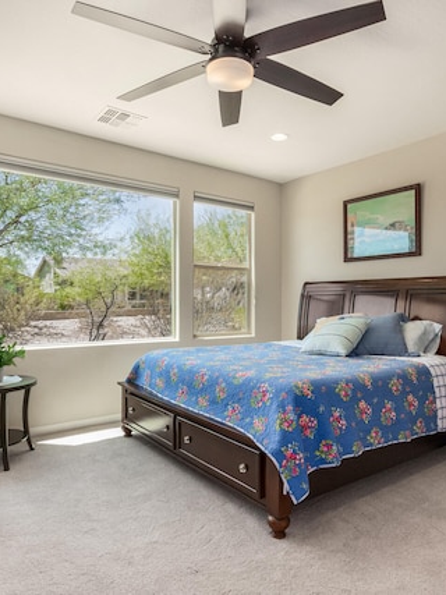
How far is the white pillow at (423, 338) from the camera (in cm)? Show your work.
Edge pixels: (403, 333), (442, 333)
True span ≈ 33.0 cm
Span in the image = 442 - 403 = 39 px
Focal length ≈ 420 px
Distance from the camera = focal length * true span / span in the image = 420 * 33.0 / 39 = 355.4 cm
